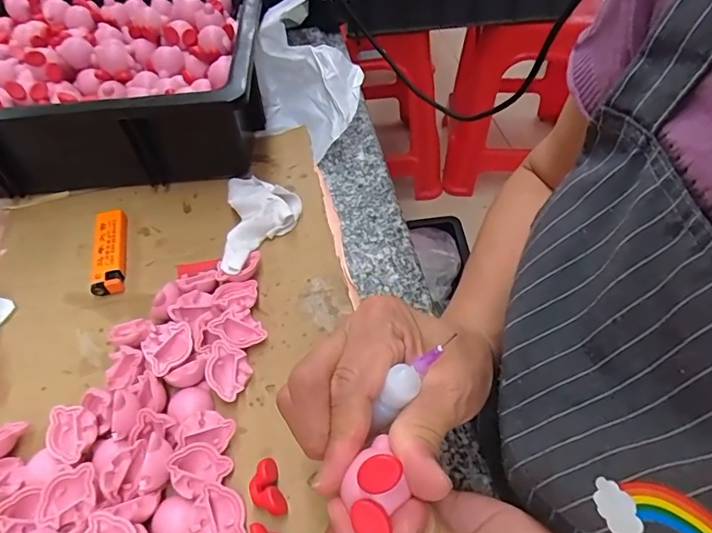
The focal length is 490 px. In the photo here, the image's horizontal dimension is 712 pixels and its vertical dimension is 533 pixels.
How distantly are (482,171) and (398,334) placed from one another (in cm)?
131.0

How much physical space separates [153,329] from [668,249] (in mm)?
300

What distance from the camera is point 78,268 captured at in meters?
0.395

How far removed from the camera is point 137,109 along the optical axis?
367 millimetres

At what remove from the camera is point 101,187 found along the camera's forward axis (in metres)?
0.450

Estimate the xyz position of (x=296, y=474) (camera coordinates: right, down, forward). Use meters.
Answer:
(-0.035, 0.123, 0.289)

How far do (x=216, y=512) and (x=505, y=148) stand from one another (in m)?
1.332

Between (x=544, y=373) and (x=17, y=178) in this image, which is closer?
(x=544, y=373)

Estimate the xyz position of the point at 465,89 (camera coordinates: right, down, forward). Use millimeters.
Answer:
(327, -531, 1463)

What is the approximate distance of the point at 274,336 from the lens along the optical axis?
1.129 feet

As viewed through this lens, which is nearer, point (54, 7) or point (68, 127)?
point (68, 127)

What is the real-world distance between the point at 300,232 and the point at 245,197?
5.3 centimetres

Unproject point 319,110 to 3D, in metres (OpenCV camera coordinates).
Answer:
(-0.036, -0.156, 0.487)

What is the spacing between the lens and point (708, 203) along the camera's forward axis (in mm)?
178

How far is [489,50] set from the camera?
128.0cm

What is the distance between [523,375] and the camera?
233 millimetres

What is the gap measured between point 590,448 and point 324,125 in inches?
14.56

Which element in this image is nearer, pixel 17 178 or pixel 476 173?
pixel 17 178

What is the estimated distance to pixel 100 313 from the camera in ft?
1.201

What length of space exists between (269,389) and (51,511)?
0.434ft

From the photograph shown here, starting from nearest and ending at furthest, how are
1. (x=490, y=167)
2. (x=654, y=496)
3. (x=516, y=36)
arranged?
(x=654, y=496) < (x=516, y=36) < (x=490, y=167)

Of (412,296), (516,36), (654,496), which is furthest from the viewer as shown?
(516,36)

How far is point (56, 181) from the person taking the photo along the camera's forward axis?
0.433 m
